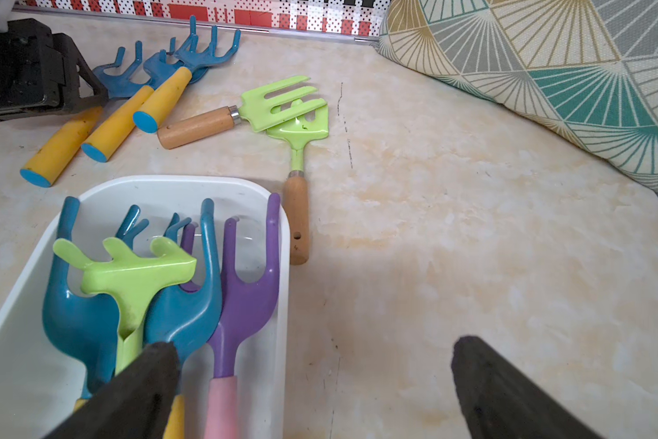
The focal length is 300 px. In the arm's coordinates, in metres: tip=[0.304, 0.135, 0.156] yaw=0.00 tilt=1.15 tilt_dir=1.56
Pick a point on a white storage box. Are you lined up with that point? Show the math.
White storage box: at (170, 182)
Spot straight below the gripper: (306, 412)
Offset right in the image ≈ -0.109 m
Offset up in the image ≈ 0.129 m
Image right, in the arm's axes = (cos(yaw), sin(yaw)) = (cos(0.00), sin(0.00)) = (1.000, 0.000)
Image up, in the arm's axes = (-sin(yaw), cos(yaw)) = (0.000, 1.000)
Move = offset right × image right + offset up × image up = -0.109 × (1.000, 0.000) + 0.129 × (0.000, 1.000) = (-0.109, 0.129) m
New position = tip + move = (0.304, 0.135) + (-0.109, 0.129) = (0.195, 0.264) m
Length of the move = √((-0.109)² + 0.129²) = 0.169 m
Lined up (within 0.02 m)? 0.169 ≥ 0.02, so no
